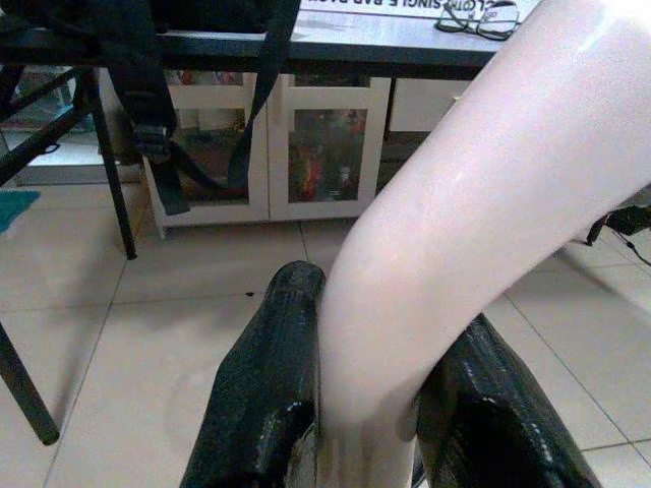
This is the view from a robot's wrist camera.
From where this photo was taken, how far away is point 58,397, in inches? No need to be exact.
32 in
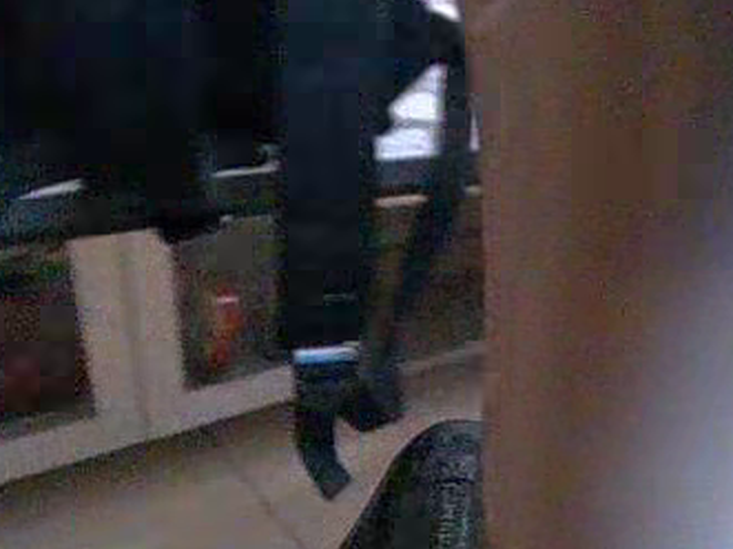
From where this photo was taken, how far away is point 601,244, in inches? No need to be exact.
2 in
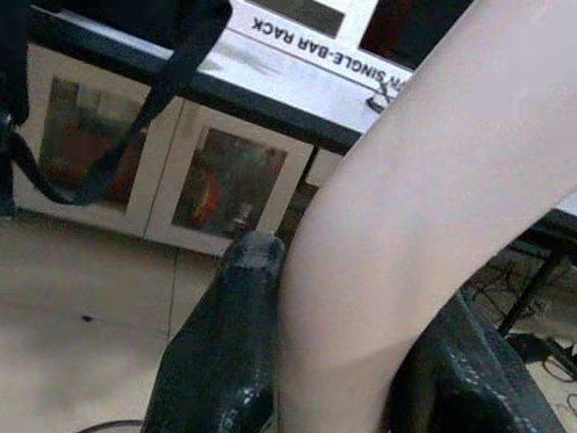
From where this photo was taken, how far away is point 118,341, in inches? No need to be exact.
37 in
